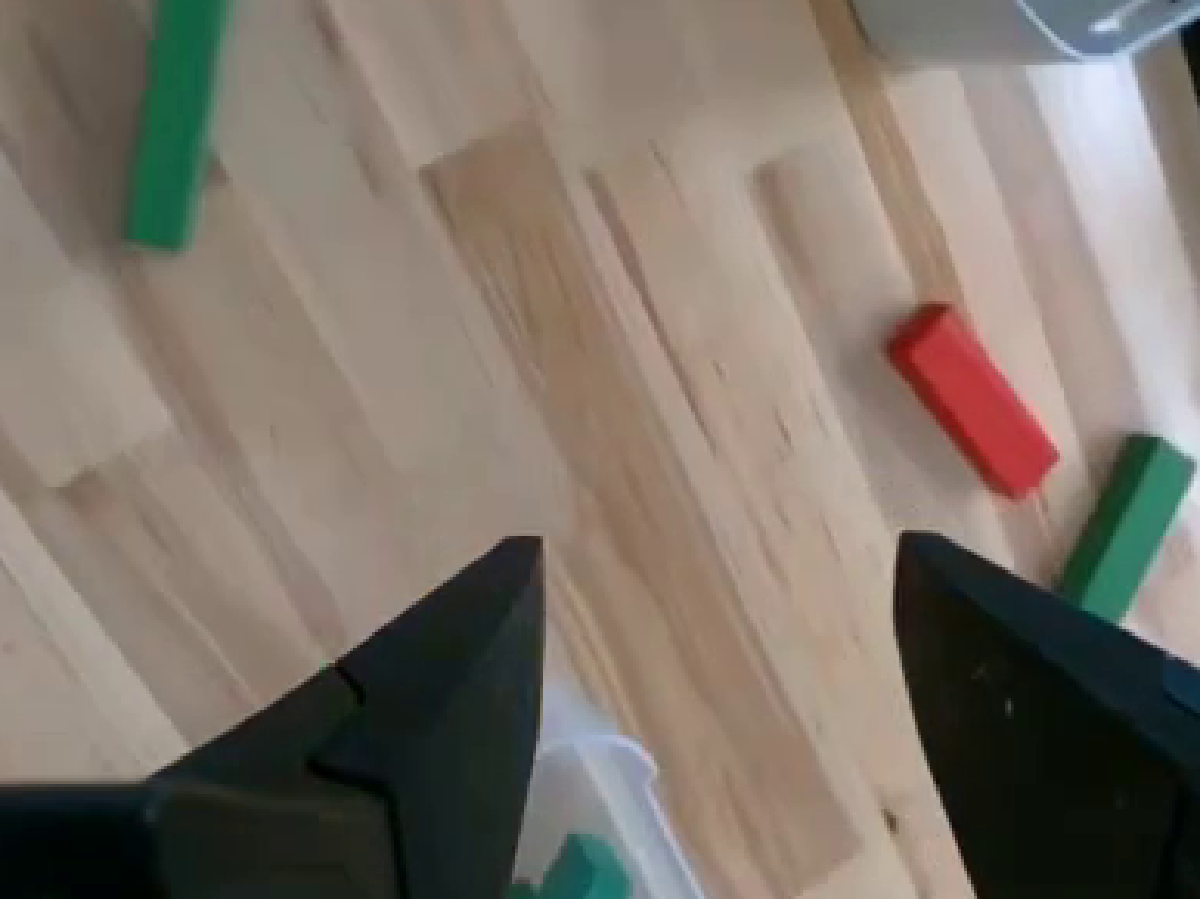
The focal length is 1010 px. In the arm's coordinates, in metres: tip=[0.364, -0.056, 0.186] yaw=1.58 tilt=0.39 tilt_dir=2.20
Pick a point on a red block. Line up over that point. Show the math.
Red block: pixel (975, 401)
Going straight down, the gripper lands at: (454, 377)
Offset right in the image ≈ 0.181 m
Offset up in the image ≈ -0.013 m
Image right, in the arm's axes = (cos(yaw), sin(yaw)) = (cos(1.58), sin(1.58)) = (-0.009, 1.000)
Image up, in the arm's axes = (-sin(yaw), cos(yaw)) = (-1.000, -0.009)
Move = offset right × image right + offset up × image up = 0.181 × (-0.009, 1.000) + (-0.013) × (-1.000, -0.009) = (0.011, 0.181) m
New position = tip + move = (0.364, -0.056) + (0.011, 0.181) = (0.375, 0.125) m
Distance to move = √(0.011² + 0.181²) = 0.181 m
Already lined up (within 0.02 m)? 0.181 ≥ 0.02, so no
